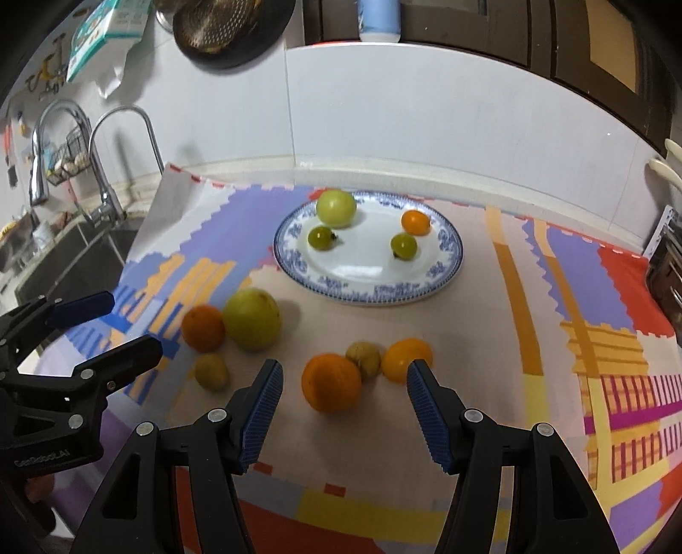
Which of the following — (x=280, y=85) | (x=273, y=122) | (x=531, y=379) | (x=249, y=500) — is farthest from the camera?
(x=273, y=122)

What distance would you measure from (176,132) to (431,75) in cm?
47.1

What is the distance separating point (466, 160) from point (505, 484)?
0.390 metres

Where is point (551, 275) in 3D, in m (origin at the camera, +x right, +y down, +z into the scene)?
(0.269, -0.023, 0.263)

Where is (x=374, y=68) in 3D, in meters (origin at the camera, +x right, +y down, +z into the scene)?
(0.040, -0.302, 0.256)

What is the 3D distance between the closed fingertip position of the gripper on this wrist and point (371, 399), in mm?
65

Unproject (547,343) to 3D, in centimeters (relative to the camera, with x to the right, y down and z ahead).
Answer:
(19.8, 5.0, 19.8)

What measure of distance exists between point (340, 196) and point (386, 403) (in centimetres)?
23.3

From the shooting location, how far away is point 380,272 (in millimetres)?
265

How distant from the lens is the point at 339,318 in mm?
230

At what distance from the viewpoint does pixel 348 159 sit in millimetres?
370

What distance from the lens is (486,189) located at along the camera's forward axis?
0.331 metres

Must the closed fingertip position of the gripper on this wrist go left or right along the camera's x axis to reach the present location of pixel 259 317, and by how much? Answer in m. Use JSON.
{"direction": "left", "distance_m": 0.064}

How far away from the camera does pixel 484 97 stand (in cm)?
24.3

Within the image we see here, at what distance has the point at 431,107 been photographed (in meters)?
0.279

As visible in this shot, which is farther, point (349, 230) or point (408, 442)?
point (349, 230)

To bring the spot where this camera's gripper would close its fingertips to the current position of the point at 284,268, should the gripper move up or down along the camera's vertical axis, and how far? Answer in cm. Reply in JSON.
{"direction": "up", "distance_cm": 6.1}

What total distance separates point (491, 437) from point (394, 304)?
16.9cm

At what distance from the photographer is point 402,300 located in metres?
0.227

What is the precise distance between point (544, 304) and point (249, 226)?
387 millimetres

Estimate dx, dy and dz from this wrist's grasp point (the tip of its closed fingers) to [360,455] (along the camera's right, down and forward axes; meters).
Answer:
(0.009, 0.070, 0.020)

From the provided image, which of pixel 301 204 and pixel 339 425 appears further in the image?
pixel 301 204

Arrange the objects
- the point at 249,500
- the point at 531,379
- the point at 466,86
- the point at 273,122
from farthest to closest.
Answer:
the point at 273,122
the point at 466,86
the point at 531,379
the point at 249,500

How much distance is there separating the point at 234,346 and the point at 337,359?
0.332 ft

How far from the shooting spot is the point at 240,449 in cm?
6.3

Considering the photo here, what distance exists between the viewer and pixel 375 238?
30.9cm

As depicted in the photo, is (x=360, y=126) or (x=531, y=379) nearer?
(x=531, y=379)
